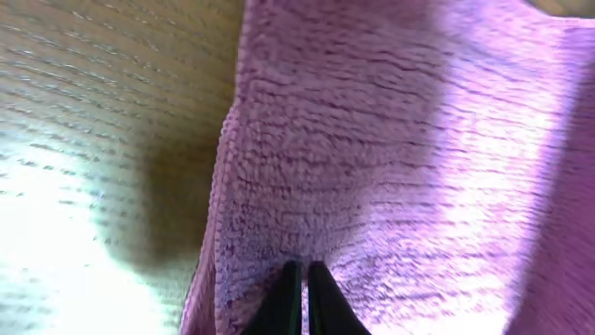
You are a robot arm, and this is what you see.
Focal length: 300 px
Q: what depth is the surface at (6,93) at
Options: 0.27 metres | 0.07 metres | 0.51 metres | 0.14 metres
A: 0.07 metres
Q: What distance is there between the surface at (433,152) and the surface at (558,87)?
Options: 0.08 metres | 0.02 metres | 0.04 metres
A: 0.08 metres
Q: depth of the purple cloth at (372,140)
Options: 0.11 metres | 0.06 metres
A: 0.11 metres
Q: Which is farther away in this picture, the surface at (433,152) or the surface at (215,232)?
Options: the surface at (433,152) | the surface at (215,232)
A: the surface at (433,152)
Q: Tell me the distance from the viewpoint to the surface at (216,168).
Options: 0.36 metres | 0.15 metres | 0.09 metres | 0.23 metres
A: 0.09 metres
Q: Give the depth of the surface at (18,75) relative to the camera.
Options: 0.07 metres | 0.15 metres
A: 0.07 metres
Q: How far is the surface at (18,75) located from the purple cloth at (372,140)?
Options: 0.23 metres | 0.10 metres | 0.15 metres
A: 0.10 metres
